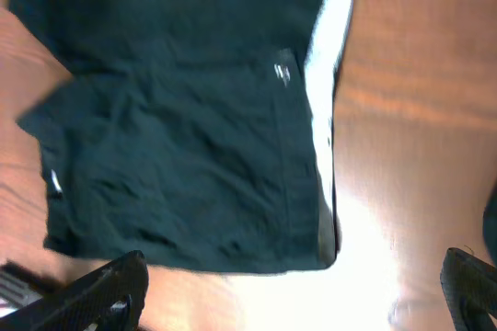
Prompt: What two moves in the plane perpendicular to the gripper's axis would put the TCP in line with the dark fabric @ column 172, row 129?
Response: left: 0.157 meters; down: 0.048 meters

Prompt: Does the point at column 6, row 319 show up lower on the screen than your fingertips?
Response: yes

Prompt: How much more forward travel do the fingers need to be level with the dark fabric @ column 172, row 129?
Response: approximately 0.299 meters

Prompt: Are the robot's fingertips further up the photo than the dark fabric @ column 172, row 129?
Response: no

